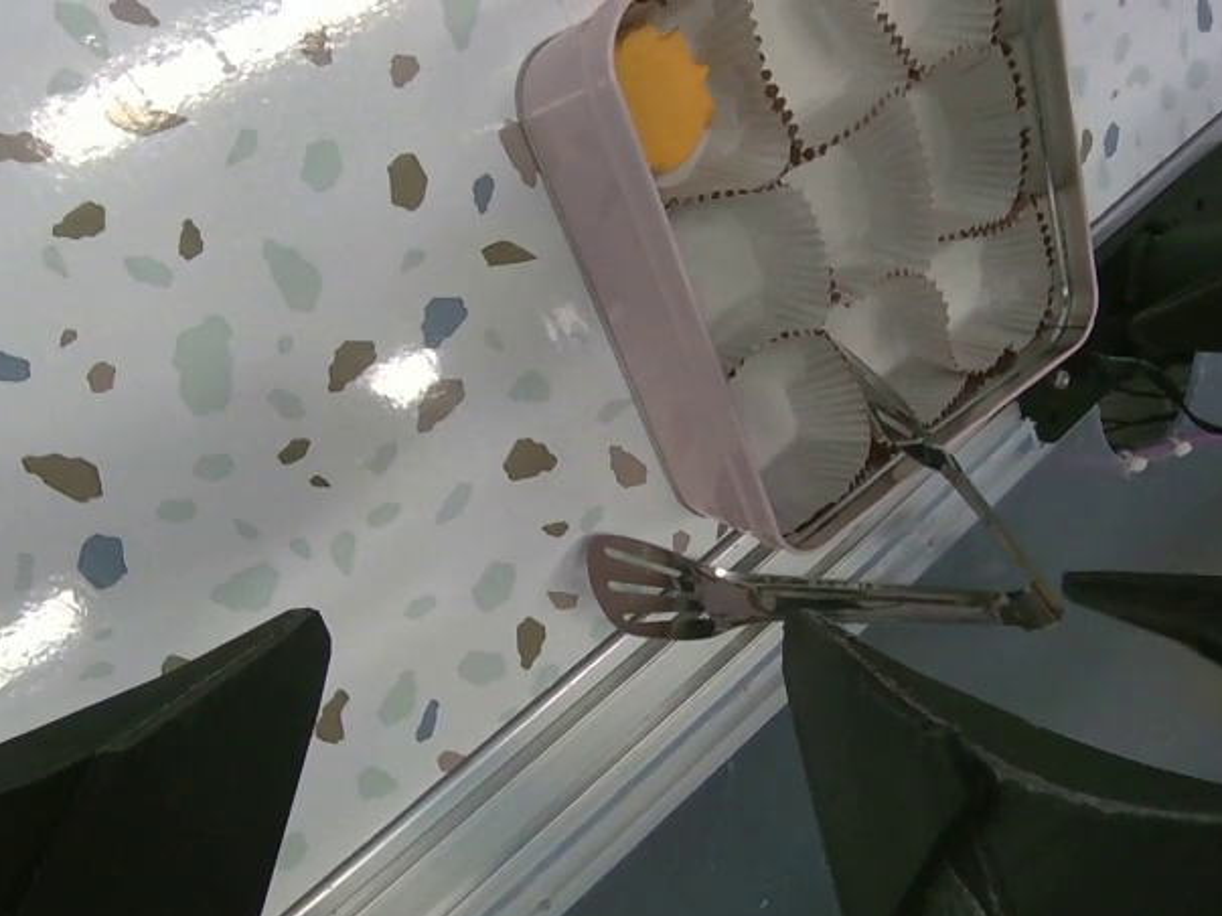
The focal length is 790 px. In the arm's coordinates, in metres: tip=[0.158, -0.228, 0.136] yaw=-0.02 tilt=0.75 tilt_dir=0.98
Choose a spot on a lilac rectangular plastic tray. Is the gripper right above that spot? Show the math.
Lilac rectangular plastic tray: at (574, 116)
Going straight down, the gripper lands at: (391, 489)
Gap right in the image: about 0.049 m
Gap up in the image: about 0.111 m
Image right, in the arm's axes = (cos(yaw), sin(yaw)) = (cos(-0.02), sin(-0.02)) = (1.000, -0.020)
Image up, in the arm's axes = (-sin(yaw), cos(yaw)) = (0.020, 1.000)
Move = gap right * image right + gap up * image up = 0.049 * (1.000, -0.020) + 0.111 * (0.020, 1.000) = (0.051, 0.110) m
Goal = tip + move = (0.158, -0.228) + (0.051, 0.110) = (0.209, -0.118) m
Distance to move = sqrt(0.051^2 + 0.110^2) = 0.121 m
Lined up (within 0.02 m)? 0.121 >= 0.02, so no
